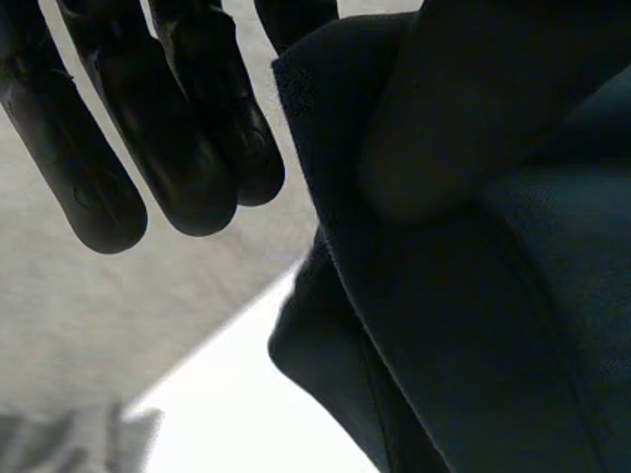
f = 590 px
Q: What is the range offset of the spot at (228, 266) behind the spot at (52, 215)? Roughly is fine. Tell me briefly.
A: 10 cm behind.
Q: whether the spot at (278, 136) is farther from the viewer than the spot at (69, 409)
A: yep
Q: What's the camera depth reading for the spot at (82, 266)? Roughly is fine. Tell me briefly.
A: The camera is 66 cm from the spot at (82, 266).
